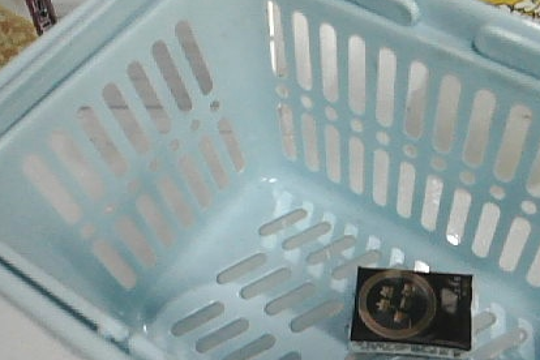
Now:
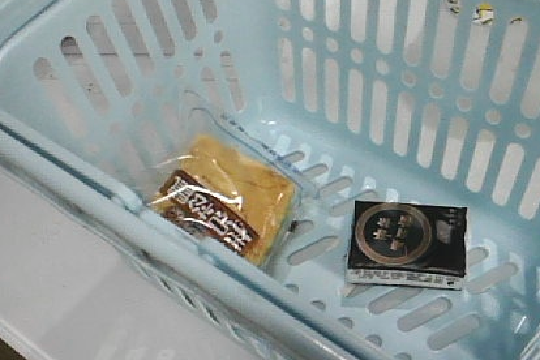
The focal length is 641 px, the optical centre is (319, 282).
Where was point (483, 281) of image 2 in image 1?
[491, 348]
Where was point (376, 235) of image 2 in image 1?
[379, 306]
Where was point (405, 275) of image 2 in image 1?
[409, 347]
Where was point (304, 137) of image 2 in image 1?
[306, 194]
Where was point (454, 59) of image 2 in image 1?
[456, 136]
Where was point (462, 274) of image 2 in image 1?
[468, 347]
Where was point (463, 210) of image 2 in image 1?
[469, 278]
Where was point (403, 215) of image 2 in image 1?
[407, 284]
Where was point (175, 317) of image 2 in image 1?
out of view
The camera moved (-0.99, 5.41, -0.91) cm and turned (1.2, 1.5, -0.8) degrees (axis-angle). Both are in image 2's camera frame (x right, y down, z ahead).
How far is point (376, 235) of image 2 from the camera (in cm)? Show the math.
In image 1: (379, 306)
Lens distortion: small
Corrected for the turn = (379, 306) rotated by (-1.2, -1.5, 0.8) degrees = (362, 320)
Shift in y = 320 − 235 = 85 px
Pixels from centre = 320 − 282 = 38 px
Depth = (focal length × move down − pixels from centre × move ahead) ÷ shift = (641 × 5.41 − 38 × (-0.91)) ÷ 85 = (3467.81 − (-34.58)) ÷ 85 = 3502.39 ÷ 85 = 41.2 cm
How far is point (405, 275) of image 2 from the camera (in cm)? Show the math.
In image 1: (409, 347)
Lens distortion: small
Corrected for the turn = (409, 347) rotated by (-1.2, -1.5, 0.8) degrees = (391, 361)
Shift in y = 361 − 275 = 86 px
Pixels from centre = 361 − 282 = 79 px
Depth = (focal length × move down − pixels from centre × move ahead) ÷ shift = (641 × 5.41 − 79 × (-0.91)) ÷ 86 = (3467.81 − (-71.89)) ÷ 86 = 3539.7 ÷ 86 = 41.2 cm
